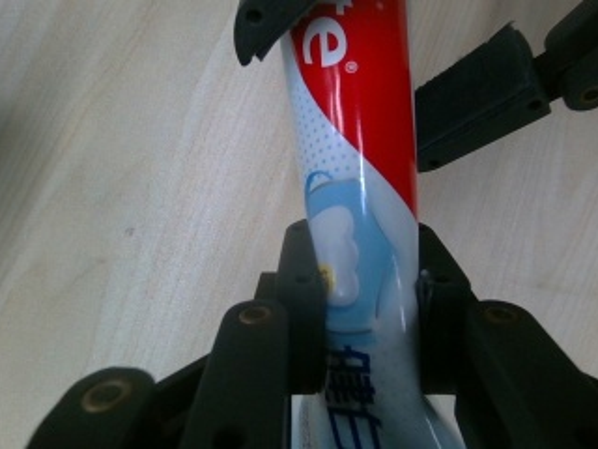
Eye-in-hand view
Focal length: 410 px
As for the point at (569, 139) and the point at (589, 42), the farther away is the point at (569, 139).
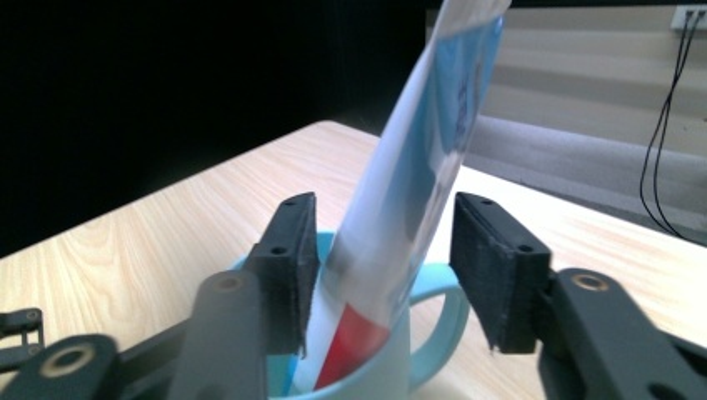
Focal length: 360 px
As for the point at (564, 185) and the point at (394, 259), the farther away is the point at (564, 185).
